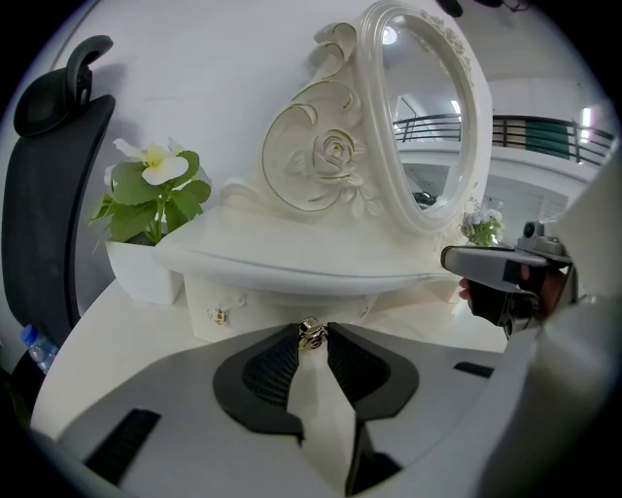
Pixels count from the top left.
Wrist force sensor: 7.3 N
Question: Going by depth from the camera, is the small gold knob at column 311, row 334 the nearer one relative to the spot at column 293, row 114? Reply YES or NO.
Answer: YES

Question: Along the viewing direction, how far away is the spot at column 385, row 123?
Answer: around 16.0cm

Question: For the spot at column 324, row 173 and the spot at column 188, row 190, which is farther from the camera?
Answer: the spot at column 324, row 173

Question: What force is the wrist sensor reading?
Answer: The wrist force sensor reads 7.3 N.

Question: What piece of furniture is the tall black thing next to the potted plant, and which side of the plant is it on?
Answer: A black chair with a headrest is to the left of the potted plant.

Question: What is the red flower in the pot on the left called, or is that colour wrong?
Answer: The flower is white, not red.

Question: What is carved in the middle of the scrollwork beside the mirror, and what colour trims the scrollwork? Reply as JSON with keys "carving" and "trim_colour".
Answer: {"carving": "rose", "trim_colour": "gold"}

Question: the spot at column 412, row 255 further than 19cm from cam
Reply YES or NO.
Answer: YES

